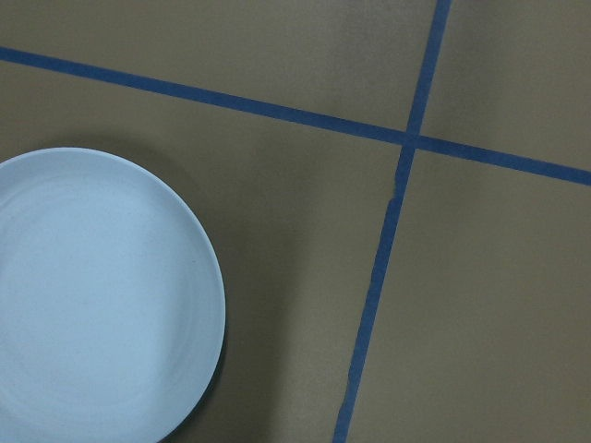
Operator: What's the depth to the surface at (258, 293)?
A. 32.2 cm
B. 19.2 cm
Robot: A
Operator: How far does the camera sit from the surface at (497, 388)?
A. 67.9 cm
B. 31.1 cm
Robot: B
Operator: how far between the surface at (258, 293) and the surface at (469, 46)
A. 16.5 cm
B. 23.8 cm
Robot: B
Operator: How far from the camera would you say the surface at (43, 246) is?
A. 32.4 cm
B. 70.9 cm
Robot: A
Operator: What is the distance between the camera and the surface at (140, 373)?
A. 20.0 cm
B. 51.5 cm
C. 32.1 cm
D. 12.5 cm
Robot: C
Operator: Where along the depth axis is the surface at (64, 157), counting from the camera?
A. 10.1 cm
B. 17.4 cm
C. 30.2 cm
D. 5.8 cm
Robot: C
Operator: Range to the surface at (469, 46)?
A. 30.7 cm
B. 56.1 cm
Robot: A
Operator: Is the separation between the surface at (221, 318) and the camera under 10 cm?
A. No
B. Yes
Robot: A
